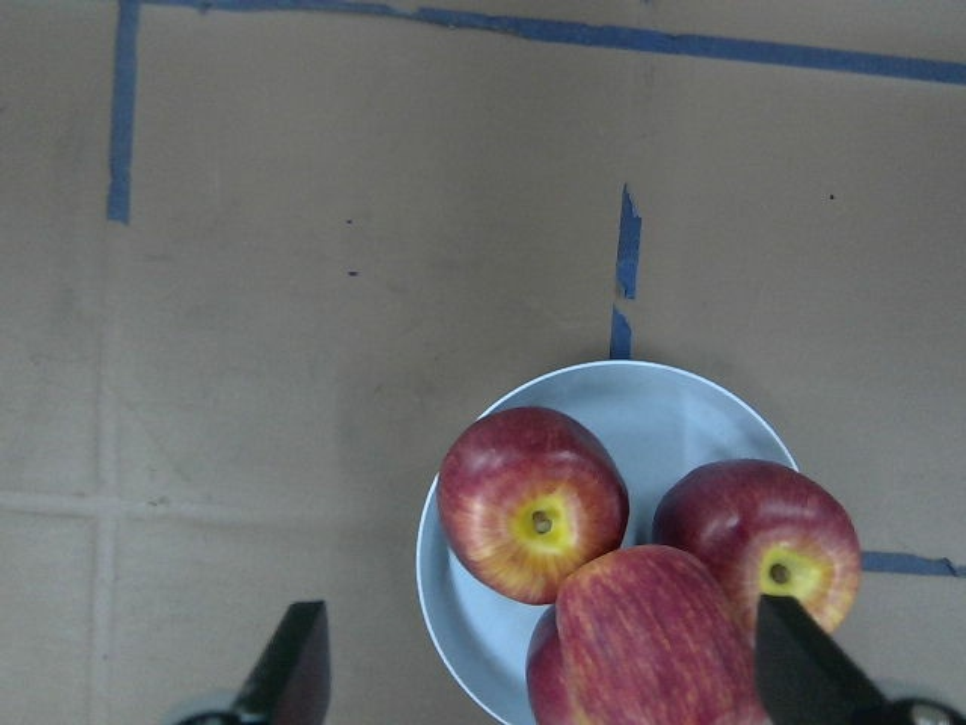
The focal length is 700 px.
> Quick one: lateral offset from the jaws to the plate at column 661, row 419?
Right 6.9 cm
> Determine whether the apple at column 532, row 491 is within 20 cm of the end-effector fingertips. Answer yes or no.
Yes
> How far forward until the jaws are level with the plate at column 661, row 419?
Around 16.9 cm
